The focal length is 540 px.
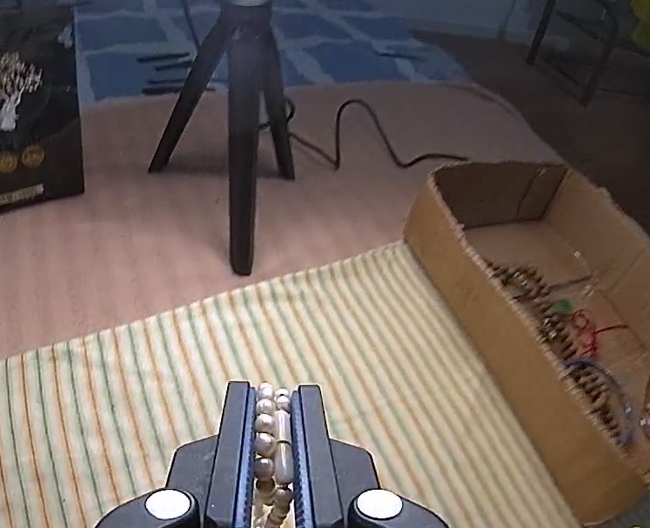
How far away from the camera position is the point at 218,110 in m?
0.504

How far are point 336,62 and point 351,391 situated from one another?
0.504 m

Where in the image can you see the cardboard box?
[520,314]

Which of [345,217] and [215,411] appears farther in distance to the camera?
[345,217]

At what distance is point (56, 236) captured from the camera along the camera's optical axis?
34.5 centimetres

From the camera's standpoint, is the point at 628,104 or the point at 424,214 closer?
the point at 424,214

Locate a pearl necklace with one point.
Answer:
(272, 468)

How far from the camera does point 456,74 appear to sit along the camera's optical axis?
0.738 metres

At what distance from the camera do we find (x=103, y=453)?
242 millimetres

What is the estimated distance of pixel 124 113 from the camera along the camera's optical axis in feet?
1.552

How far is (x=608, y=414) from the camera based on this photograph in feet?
1.033

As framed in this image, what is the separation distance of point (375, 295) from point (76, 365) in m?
0.199

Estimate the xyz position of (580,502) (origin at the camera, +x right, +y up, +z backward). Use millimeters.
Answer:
(150, -135, -262)

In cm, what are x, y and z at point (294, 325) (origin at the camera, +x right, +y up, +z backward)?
(-1.9, -3.8, -33.0)

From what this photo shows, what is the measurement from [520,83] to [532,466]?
1.715 metres

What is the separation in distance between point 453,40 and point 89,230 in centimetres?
188.5

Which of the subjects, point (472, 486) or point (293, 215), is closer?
point (472, 486)

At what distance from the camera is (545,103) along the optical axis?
163.0cm

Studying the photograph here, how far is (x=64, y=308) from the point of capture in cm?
30.3
